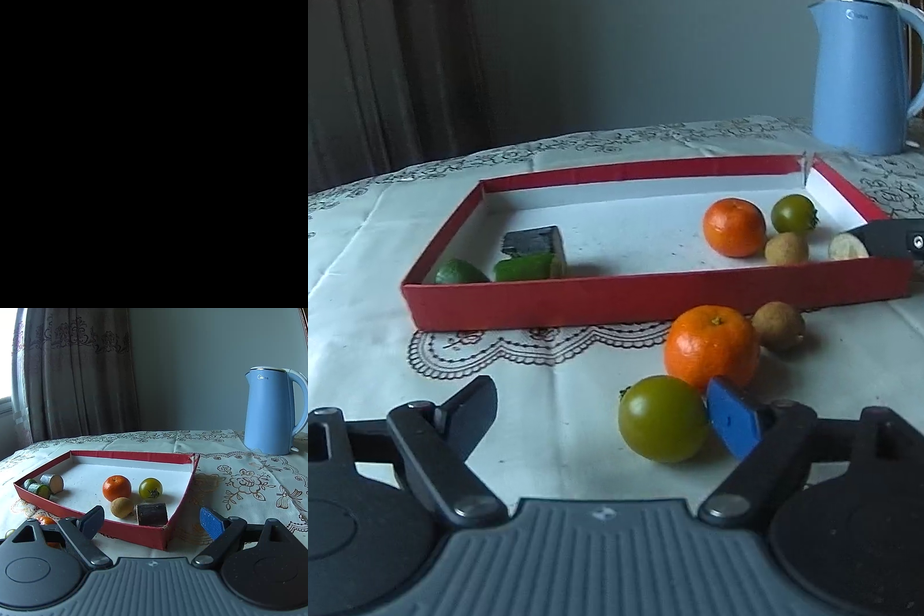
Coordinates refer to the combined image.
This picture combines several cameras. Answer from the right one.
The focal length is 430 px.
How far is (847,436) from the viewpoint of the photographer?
0.284ft

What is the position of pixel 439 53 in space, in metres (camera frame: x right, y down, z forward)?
(-0.501, -0.720, 0.995)

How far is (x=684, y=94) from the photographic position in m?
1.131

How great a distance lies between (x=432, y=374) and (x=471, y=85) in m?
1.249

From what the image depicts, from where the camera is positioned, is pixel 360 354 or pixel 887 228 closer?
pixel 887 228

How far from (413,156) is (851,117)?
37.04 inches

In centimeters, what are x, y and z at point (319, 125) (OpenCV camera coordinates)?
(-58.1, -34.8, 63.7)

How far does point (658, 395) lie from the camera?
15.5 cm

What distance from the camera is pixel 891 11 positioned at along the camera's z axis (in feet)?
1.299

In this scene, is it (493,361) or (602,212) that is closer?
(493,361)

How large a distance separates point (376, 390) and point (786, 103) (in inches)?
49.78

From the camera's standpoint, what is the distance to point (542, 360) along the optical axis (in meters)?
0.224

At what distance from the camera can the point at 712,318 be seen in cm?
18.6

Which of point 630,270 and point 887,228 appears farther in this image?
point 630,270

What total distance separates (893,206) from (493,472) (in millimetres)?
409

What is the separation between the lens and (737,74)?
1.070m

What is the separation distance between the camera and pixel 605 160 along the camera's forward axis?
509mm
